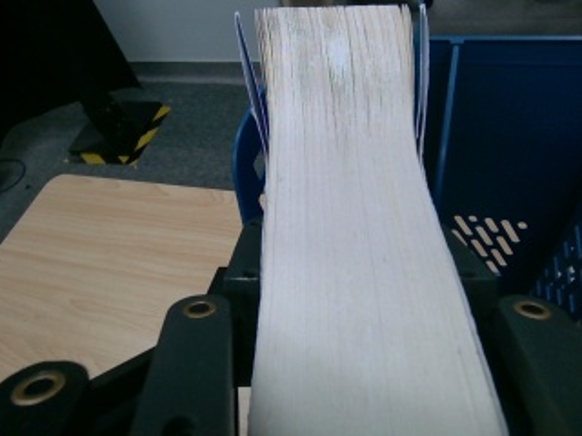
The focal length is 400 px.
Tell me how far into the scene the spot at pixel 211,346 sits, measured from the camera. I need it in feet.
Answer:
0.2 feet
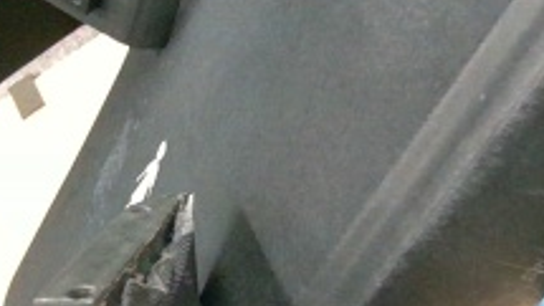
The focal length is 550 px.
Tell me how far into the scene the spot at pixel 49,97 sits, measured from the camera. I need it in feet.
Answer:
1.4 feet
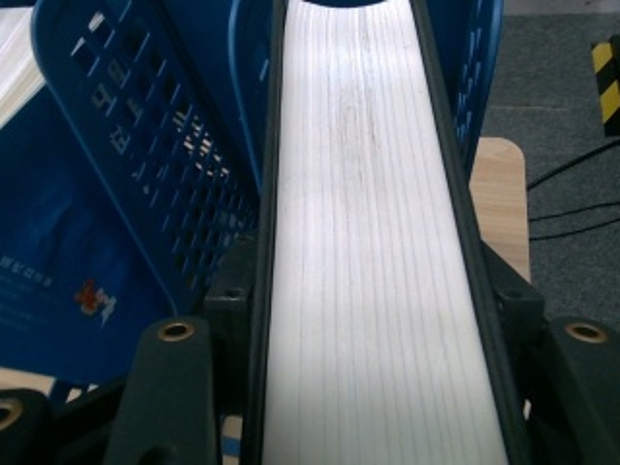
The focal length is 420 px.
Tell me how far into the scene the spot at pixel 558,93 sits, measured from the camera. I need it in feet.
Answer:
3.8 feet
